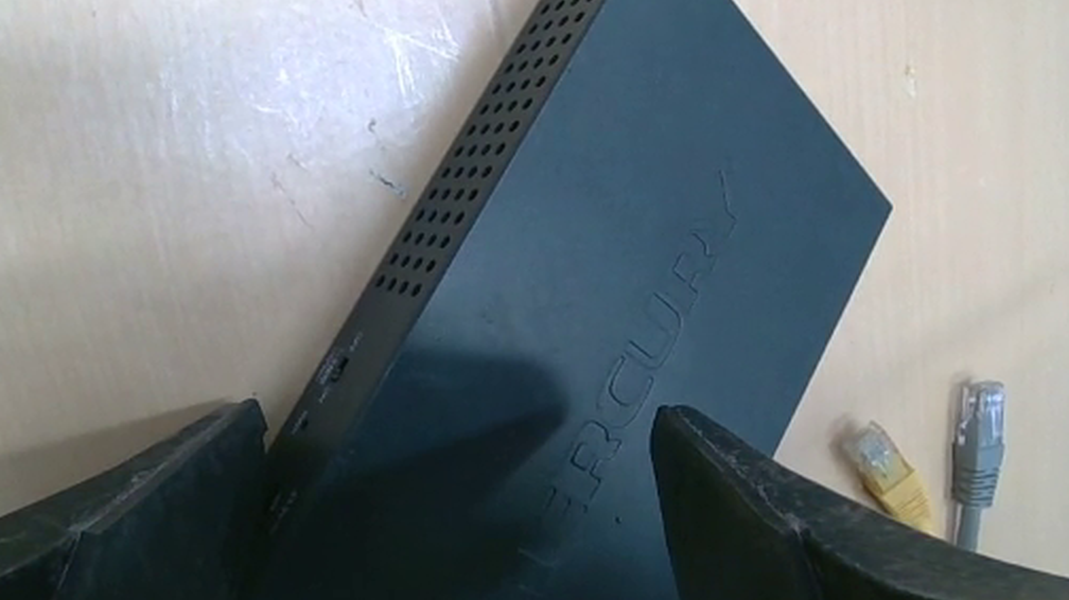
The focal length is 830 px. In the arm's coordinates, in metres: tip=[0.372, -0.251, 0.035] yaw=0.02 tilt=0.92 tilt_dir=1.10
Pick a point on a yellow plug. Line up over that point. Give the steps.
Yellow plug: pixel (894, 482)
Spot straight below the gripper: (459, 420)
Offset right in the picture ≈ 0.167 m
Offset up in the picture ≈ -0.044 m
Picture right, in the arm's axes = (cos(yaw), sin(yaw)) = (cos(0.02), sin(0.02)) = (1.000, 0.020)
Picture up, in the arm's axes = (-sin(yaw), cos(yaw)) = (-0.020, 1.000)
Move = offset right × picture right + offset up × picture up = 0.167 × (1.000, 0.020) + (-0.044) × (-0.020, 1.000) = (0.168, -0.041) m
New position = tip + move = (0.372, -0.251) + (0.168, -0.041) = (0.540, -0.292) m
Length of the move = √(0.168² + (-0.041)²) = 0.173 m
Lined up before moving (within 0.02 m)? 0.173 ≥ 0.02, so no
